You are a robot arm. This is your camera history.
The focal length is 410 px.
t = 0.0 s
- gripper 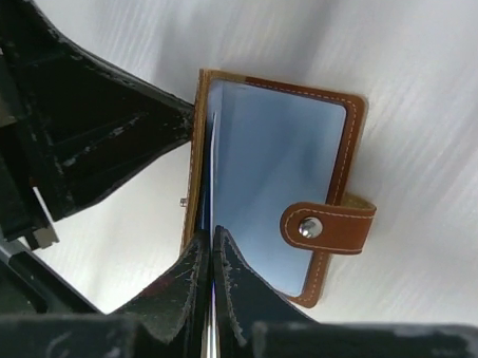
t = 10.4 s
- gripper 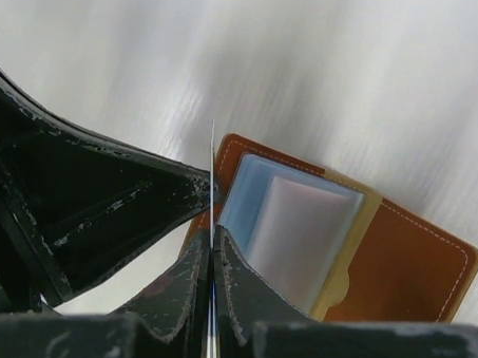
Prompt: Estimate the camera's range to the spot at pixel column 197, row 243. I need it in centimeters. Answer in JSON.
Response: {"result_cm": 12.4}

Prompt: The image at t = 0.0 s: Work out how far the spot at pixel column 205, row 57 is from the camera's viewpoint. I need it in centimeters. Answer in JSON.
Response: {"result_cm": 21.2}

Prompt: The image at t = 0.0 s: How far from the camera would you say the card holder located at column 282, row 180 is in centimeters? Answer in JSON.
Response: {"result_cm": 18.8}

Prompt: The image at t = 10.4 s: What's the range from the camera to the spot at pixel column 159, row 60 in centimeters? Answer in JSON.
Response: {"result_cm": 26.5}

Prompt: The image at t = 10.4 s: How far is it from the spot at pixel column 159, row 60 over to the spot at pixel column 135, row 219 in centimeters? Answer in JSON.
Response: {"result_cm": 13.3}

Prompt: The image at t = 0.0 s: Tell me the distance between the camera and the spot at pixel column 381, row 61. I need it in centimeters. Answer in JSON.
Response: {"result_cm": 17.6}

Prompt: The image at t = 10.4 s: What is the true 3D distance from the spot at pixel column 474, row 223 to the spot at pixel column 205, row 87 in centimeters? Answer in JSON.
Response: {"result_cm": 16.4}

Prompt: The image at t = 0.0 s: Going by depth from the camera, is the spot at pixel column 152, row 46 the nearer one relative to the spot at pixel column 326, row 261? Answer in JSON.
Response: {"result": false}

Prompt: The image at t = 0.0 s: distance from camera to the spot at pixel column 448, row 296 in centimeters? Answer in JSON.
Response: {"result_cm": 17.9}

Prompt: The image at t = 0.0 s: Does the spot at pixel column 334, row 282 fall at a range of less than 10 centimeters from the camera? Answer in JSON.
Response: {"result": false}

